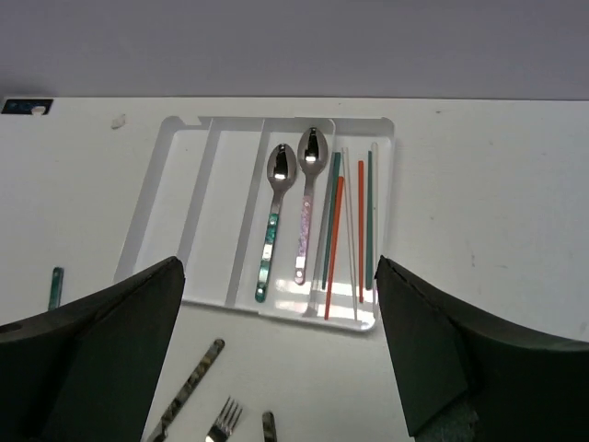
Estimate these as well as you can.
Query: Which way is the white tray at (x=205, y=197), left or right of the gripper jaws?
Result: left
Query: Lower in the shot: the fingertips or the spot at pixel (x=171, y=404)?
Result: the spot at pixel (x=171, y=404)
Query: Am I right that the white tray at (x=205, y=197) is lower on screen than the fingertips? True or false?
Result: false
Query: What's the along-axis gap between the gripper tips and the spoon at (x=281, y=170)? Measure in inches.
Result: 11.1
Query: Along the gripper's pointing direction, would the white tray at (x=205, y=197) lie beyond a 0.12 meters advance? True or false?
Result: true
